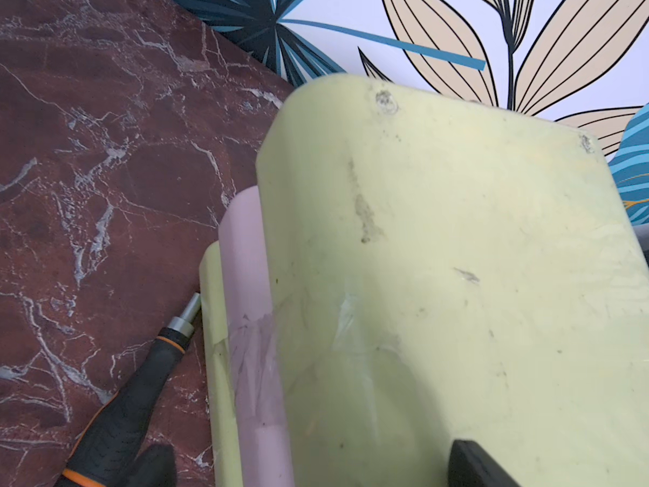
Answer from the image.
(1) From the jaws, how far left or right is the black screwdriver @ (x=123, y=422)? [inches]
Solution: left by 4.8 inches
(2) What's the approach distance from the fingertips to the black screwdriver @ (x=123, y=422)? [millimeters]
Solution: approximately 102 millimeters
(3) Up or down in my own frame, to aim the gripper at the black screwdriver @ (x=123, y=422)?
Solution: down
